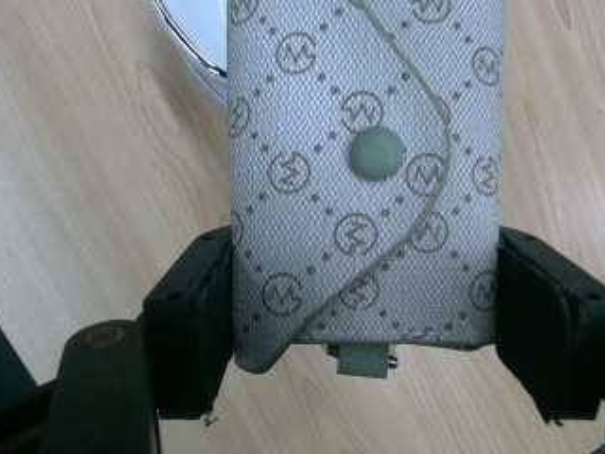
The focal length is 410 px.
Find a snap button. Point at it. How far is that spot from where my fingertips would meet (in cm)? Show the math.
Where the fingertips would meet: at (360, 250), depth ≈ 11.2 cm
Snap button: at (365, 171), depth ≈ 7.9 cm
Forward = object depth - fingertip depth = 7.9 - 11.2 = -3.3 cm
Right of the fingertips ≈ -0.2 cm
Down from the fingertips ≈ -1.7 cm
Total distance = √(forward² + right² + down²) = √((-3.3)² + (-0.2)² + (-1.7)²) = 3.7 cm
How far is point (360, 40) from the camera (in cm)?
7.8
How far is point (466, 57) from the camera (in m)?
0.079
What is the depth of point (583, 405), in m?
0.070
